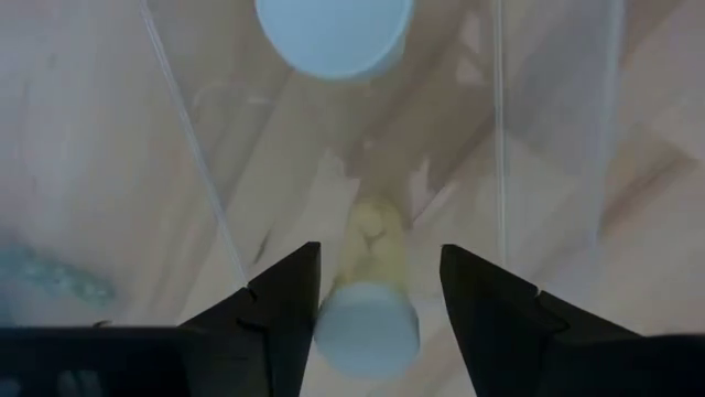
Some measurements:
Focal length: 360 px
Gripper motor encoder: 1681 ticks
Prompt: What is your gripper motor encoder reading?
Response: 1681 ticks

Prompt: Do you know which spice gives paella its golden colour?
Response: Saffron

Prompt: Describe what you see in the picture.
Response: Two dark gripper fingers are on either side of a yellowish container with a white round top, with another white round-topped object further away and clear plastic edges on a wood-patterned surface.

Prompt: The bottle located at [367, 314] further away than the spot at pixel [357, 189]? (yes/no)
Response: No

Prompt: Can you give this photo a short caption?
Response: A black gripper reaches around a white-capped container on a wooden surface.

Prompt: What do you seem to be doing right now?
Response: Picking up a small capped container

